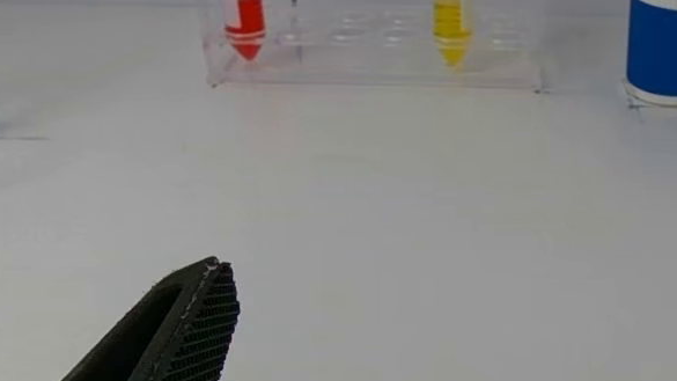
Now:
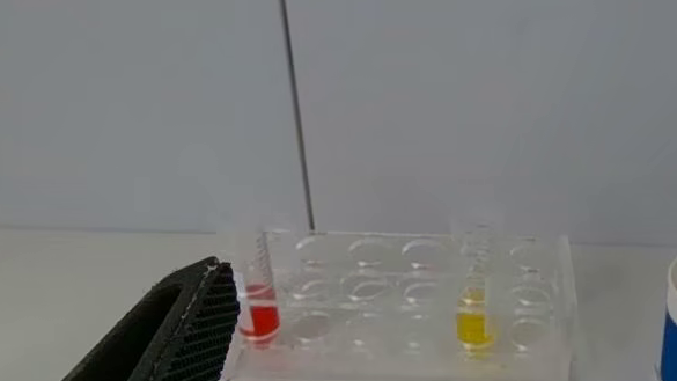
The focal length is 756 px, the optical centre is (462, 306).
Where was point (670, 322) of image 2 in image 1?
[632, 3]
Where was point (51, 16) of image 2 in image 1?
out of view
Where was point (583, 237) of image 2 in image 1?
[554, 8]
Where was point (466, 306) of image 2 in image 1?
out of view
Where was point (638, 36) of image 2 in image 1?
out of view
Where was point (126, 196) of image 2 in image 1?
out of view
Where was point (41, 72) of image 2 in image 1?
out of view
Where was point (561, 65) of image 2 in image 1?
out of view
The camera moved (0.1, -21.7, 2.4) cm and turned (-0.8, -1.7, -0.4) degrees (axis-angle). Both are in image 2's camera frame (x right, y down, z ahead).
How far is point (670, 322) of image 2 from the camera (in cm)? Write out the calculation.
Same point in image 1: (632, 3)
Lens distortion: small
Without the rotation = (632, 3) rotated by (0.8, 1.7, 0.4) degrees = (659, -10)
Disparity in y = -10 - 322 = -332 px
Pixels from centre = -10 - 306 = -316 px
Depth = (focal length × move down - pixels from centre × move ahead) / disparity = (756 × (-21.7) - (-316) × 2.4) / (-332) = (-16405.2 - (-758.4)) / (-332) = -15646.8 / (-332) = 47.1 cm
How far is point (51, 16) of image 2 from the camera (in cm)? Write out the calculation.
Same point in image 1: out of view, so can't triangulate
Estimated depth ≈ 53.6 cm
